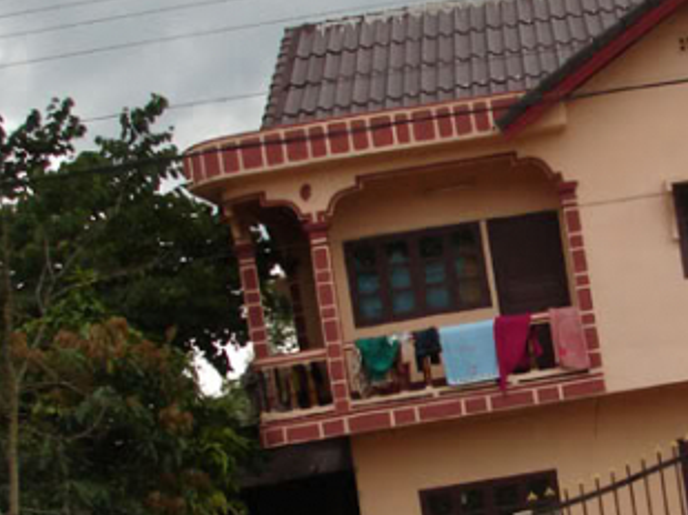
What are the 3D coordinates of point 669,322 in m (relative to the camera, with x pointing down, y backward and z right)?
(0.73, -16.36, 3.69)

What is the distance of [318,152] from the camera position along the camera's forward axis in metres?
16.4

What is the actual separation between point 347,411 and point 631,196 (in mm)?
4064

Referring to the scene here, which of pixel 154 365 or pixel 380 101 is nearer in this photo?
pixel 154 365

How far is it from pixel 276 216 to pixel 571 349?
4.33m

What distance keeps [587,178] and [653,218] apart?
892mm

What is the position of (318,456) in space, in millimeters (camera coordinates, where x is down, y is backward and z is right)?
(2585, -19127, -331)

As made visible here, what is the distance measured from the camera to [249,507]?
67.2 feet

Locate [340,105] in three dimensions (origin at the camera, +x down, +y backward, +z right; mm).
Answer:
(-1849, -18151, -25)

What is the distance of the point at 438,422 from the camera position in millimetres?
17049

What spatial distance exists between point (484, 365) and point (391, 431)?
1.44 metres

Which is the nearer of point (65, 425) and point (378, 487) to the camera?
point (65, 425)

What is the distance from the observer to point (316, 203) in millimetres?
16703

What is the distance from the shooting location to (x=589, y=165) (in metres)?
16.7

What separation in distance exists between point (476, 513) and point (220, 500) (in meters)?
3.16

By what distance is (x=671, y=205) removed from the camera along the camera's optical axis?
16516 millimetres

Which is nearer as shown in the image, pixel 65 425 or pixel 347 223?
pixel 65 425

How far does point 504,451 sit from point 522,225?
2.71 meters

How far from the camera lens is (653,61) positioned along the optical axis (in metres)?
16.6

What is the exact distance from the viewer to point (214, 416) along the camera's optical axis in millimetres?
16460

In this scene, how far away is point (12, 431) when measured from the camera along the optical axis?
12806 mm
